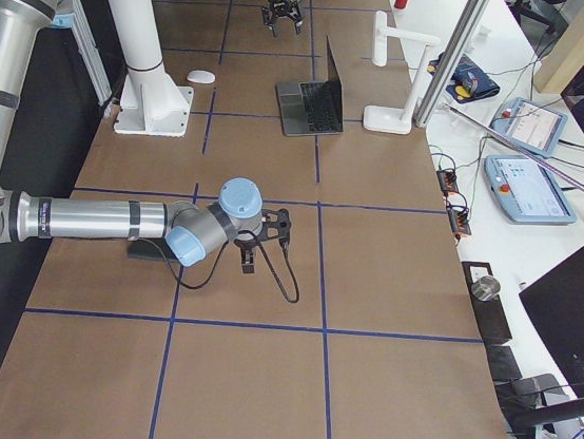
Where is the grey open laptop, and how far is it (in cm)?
(316, 107), 149.5 cm
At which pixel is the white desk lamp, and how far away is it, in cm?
(380, 119), 143.4 cm
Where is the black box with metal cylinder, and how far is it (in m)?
(484, 287), 1.083 m
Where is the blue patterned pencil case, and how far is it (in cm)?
(470, 82), 170.9 cm
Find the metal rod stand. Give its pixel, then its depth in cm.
(572, 178), 138.8 cm
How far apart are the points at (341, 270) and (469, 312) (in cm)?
34.7
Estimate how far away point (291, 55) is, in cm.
170.0
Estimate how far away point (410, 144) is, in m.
1.391
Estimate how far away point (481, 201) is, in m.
1.376
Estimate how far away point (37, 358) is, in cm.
96.8
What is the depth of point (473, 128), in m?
1.566
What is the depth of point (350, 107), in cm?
150.6
